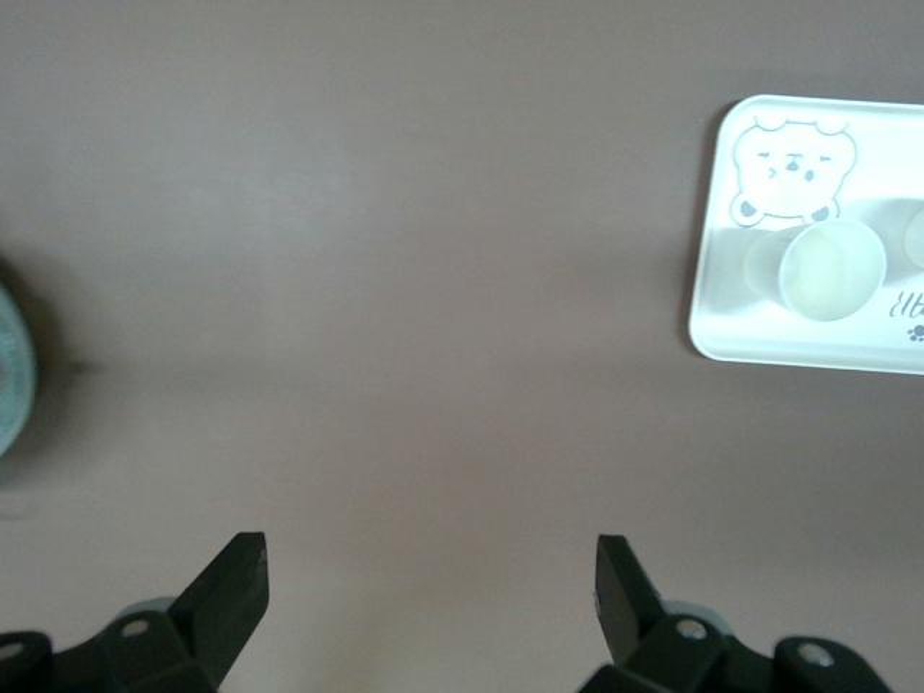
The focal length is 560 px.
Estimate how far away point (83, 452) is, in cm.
54.6
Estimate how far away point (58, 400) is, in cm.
53.5
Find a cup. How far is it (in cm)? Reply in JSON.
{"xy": [830, 270], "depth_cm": 42.2}
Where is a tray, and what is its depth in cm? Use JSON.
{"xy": [751, 325], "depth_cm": 49.7}
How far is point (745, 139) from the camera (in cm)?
46.3
